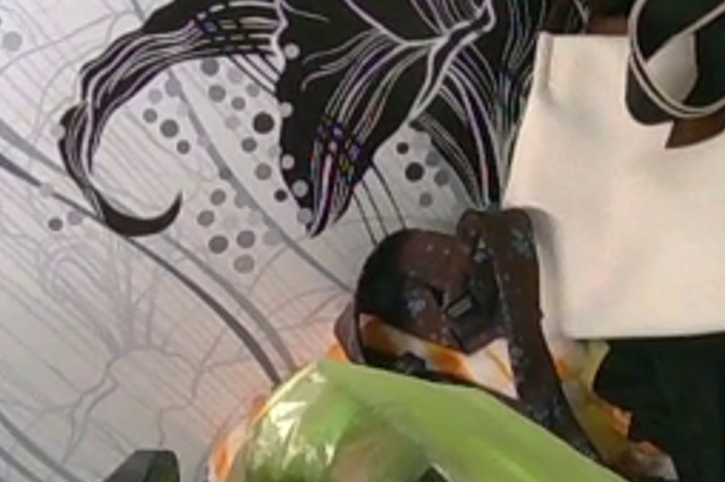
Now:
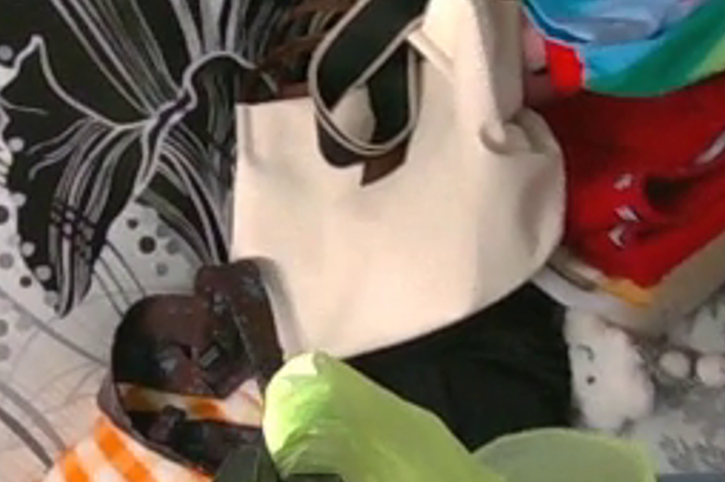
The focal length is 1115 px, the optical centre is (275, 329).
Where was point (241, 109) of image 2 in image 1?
[543, 39]
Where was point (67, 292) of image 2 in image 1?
[321, 211]
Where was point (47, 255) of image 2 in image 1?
[306, 170]
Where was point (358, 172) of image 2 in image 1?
[664, 133]
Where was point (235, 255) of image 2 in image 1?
[507, 200]
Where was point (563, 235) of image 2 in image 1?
out of view
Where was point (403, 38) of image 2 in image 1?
out of view
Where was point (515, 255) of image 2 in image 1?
out of view
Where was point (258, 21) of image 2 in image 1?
out of view
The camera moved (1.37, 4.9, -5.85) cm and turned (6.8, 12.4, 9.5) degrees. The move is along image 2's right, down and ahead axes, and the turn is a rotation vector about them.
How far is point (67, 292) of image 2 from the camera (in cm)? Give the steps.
Same point in image 1: (321, 211)
Lens distortion: small
With the camera's turn undone = (321, 211) rotated by (-6.8, -12.4, -9.5) degrees = (69, 357)
Disparity in y = 357 − 292 = 65 px
Pixels from centre = 357 − 329 = 28 px
Depth = (focal length × move down − pixels from centre × move ahead) / disparity = (1115 × 4.9 − 28 × (-5.85)) / 65 = (5463.5 − (-163.8)) / 65 = 5627.3 / 65 = 86.6 cm
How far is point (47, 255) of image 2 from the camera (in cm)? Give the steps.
Same point in image 1: (306, 170)
Lens distortion: small
With the camera's turn undone = (306, 170) rotated by (-6.8, -12.4, -9.5) degrees = (48, 319)
Disparity in y = 319 − 255 = 64 px
Pixels from centre = 319 − 329 = -10 px
Depth = (focal length × move down − pixels from centre × move ahead) / disparity = (1115 × 4.9 − (-10) × (-5.85)) / 64 = (5463.5 − 58.5) / 64 = 5405 / 64 = 84.5 cm
